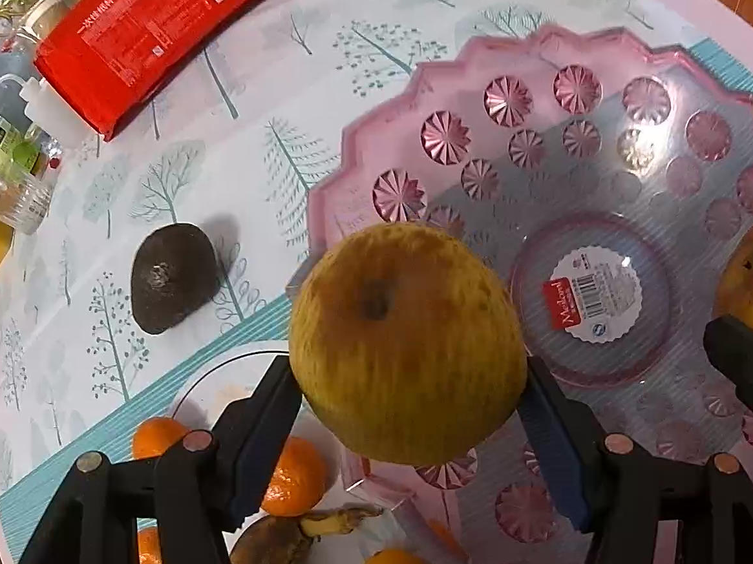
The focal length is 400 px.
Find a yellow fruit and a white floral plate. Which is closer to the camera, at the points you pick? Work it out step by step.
Yellow fruit: pixel (406, 344), depth ≈ 8.6 cm
White floral plate: pixel (335, 563), depth ≈ 17.2 cm
Compare the depths: 8.6 < 17.2
Answer: yellow fruit
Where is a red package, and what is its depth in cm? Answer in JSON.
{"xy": [116, 47], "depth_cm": 30.5}
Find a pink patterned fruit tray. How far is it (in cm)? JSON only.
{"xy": [597, 167], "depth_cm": 20.7}
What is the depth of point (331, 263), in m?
0.100
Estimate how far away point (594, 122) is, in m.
0.203
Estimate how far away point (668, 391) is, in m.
0.160
